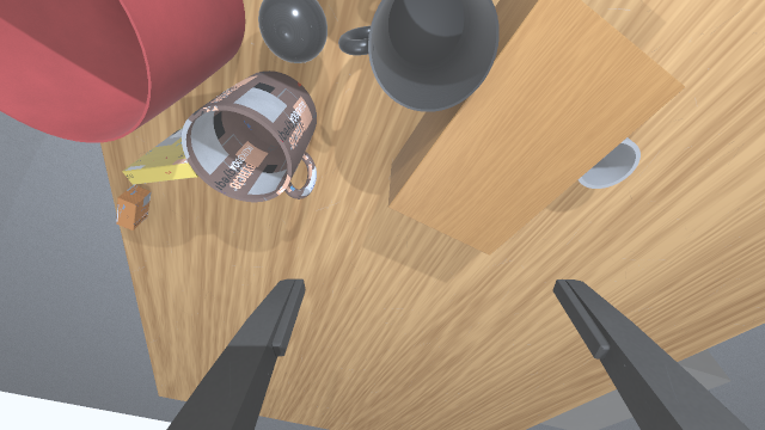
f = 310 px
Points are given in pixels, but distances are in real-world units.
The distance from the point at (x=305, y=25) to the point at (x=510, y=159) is 20 cm.
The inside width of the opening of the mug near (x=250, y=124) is 8 cm.
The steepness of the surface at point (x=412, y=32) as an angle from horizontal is 0 degrees.
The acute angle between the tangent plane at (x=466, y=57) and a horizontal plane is 85 degrees.
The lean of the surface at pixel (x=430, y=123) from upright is 0 degrees.
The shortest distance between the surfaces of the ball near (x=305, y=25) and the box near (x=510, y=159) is 12 cm.
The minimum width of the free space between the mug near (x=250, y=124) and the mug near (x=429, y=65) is 7 cm.
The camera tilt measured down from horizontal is 51 degrees.
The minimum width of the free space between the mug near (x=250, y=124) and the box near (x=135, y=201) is 19 cm.
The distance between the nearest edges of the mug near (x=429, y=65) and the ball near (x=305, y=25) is 2 cm.
